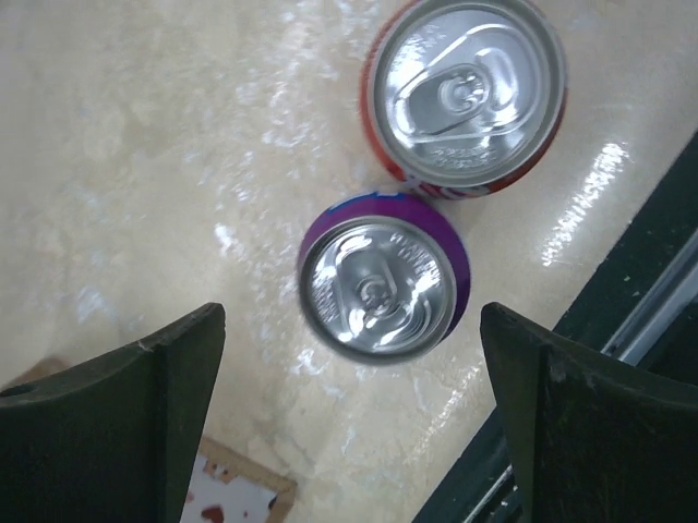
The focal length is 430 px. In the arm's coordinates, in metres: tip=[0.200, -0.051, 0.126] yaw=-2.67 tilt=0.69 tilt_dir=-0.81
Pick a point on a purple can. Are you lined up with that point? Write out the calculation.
Purple can: pixel (382, 287)
Going straight down, the gripper lands at: (352, 312)
Offset right in the image ≈ 0.011 m
Offset up in the image ≈ 0.011 m
Image right, in the arm's axes = (cos(yaw), sin(yaw)) = (cos(-2.67), sin(-2.67)) = (-0.891, -0.454)
Image up, in the arm's axes = (-sin(yaw), cos(yaw)) = (0.454, -0.891)
Move = offset right × image right + offset up × image up = 0.011 × (-0.891, -0.454) + 0.011 × (0.454, -0.891) = (-0.005, -0.015) m
Target = tip + move = (0.200, -0.051) + (-0.005, -0.015) = (0.195, -0.066) m
Length of the move = √((-0.005)² + (-0.015)²) = 0.016 m
Lined up (within 0.02 m)? 0.016 < 0.02, so yes
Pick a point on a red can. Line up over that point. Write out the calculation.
Red can: pixel (469, 93)
Going straight down, the gripper lands at: (352, 312)
Offset right in the image ≈ 0.035 m
Offset up in the image ≈ 0.069 m
Image right, in the arm's axes = (cos(yaw), sin(yaw)) = (cos(-2.67), sin(-2.67)) = (-0.891, -0.454)
Image up, in the arm's axes = (-sin(yaw), cos(yaw)) = (0.454, -0.891)
Move = offset right × image right + offset up × image up = 0.035 × (-0.891, -0.454) + 0.069 × (0.454, -0.891) = (0.000, -0.077) m
Target = tip + move = (0.200, -0.051) + (0.000, -0.077) = (0.200, -0.128) m
Length of the move = √(0.000² + (-0.077)²) = 0.077 m
Lined up to begin with (within 0.02 m)? 0.077 ≥ 0.02, so no
